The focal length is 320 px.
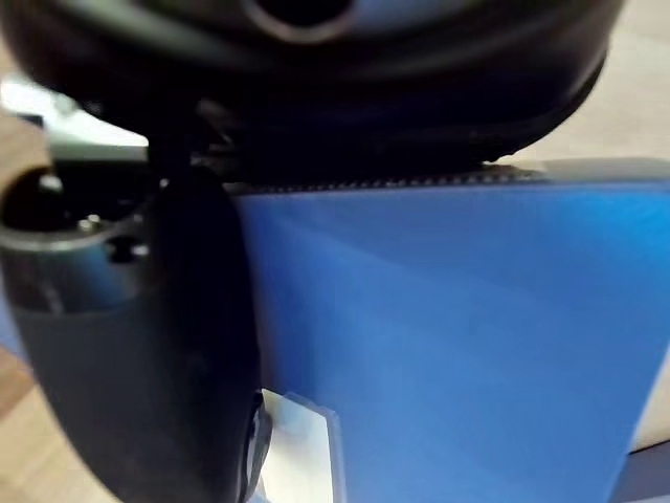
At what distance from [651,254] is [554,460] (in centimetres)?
6.2

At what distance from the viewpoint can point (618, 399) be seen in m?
0.078

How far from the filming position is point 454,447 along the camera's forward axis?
0.312ft

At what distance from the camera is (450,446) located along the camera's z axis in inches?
3.75

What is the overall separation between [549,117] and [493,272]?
1.37 inches

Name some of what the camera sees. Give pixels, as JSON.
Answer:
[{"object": "white label", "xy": [298, 445]}]

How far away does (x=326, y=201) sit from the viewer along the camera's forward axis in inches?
2.21

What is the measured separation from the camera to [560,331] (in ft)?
0.245

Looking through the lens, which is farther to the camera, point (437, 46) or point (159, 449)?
point (159, 449)

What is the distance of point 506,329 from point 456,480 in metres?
0.057

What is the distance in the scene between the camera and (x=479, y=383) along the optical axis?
8.5 centimetres

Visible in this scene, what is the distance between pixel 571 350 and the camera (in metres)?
0.076

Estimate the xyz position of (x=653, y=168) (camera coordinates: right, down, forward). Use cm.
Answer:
(6.2, -1.7, 6.2)

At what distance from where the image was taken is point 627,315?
0.230 ft

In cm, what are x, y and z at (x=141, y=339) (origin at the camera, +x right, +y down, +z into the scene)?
(-3.1, 1.3, 4.9)

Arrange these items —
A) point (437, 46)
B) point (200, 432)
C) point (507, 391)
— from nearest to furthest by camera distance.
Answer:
point (437, 46) → point (200, 432) → point (507, 391)

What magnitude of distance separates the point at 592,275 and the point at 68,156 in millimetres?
98

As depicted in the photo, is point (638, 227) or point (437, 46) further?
point (638, 227)
